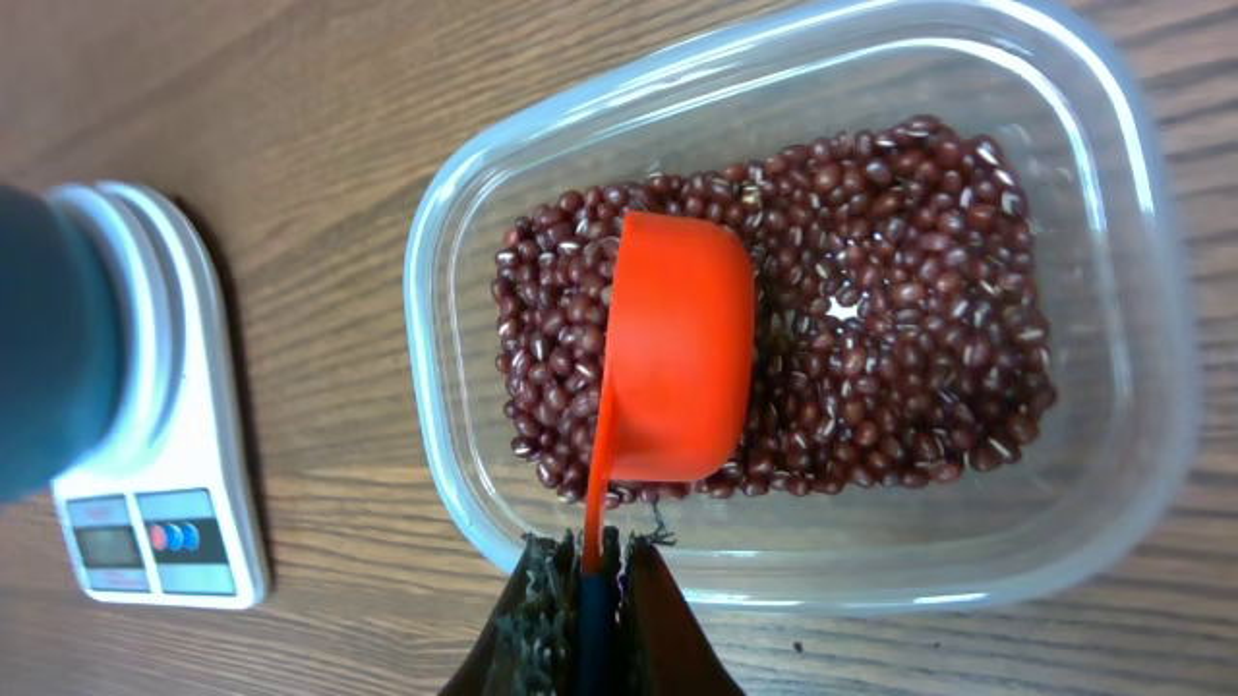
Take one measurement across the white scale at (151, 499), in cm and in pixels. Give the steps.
Physical size ≈ 21.6 cm
Opposite edges: (102, 182), (171, 603)
Size in pixels = √((171 - 102)² + (603 - 182)²) = 427 px
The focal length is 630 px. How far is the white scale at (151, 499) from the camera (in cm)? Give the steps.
Depth = focal length · physical size / size in pixels = 630 · 21.6 / 427 = 31.9 cm
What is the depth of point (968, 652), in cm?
17.5
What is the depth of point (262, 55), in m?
0.30
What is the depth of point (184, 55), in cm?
32.5
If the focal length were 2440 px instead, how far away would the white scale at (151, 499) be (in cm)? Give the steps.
Depth = focal length · physical size / size in pixels = 2440 · 21.6 / 427 = 123.4 cm
